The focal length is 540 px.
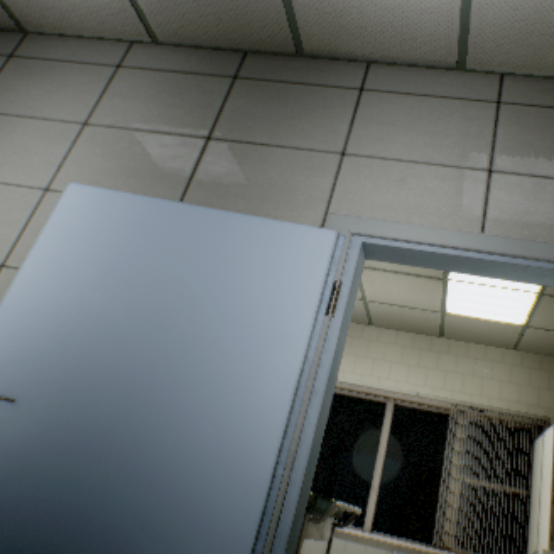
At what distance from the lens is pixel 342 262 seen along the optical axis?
8.72ft

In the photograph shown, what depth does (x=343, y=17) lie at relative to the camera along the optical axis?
116 inches

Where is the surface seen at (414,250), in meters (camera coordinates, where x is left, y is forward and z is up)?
(-0.70, 2.63, 0.14)

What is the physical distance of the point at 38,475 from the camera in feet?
7.97

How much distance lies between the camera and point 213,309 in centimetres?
259

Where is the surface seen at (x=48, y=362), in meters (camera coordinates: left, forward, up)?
(0.96, 2.62, -0.35)

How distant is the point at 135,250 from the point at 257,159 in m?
0.83

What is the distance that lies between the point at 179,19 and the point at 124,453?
2508 millimetres

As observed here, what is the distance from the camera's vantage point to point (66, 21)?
3758mm

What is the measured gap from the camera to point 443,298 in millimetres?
6133

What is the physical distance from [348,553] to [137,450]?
5174 mm

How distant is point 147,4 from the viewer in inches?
133

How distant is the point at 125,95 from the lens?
3550 mm

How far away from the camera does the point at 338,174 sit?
2.92 meters

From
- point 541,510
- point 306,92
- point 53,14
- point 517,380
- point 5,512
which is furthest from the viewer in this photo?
point 517,380

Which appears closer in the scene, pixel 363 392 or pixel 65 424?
pixel 65 424

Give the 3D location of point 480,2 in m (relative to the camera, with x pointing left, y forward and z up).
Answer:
(-1.05, 2.56, 1.43)

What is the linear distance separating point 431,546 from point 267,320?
542 centimetres

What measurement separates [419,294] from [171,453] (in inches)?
174

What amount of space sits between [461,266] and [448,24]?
133 cm

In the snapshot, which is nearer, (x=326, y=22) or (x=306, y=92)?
(x=326, y=22)

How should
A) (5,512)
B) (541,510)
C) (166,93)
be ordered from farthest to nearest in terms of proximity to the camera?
1. (541,510)
2. (166,93)
3. (5,512)

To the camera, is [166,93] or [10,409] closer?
[10,409]
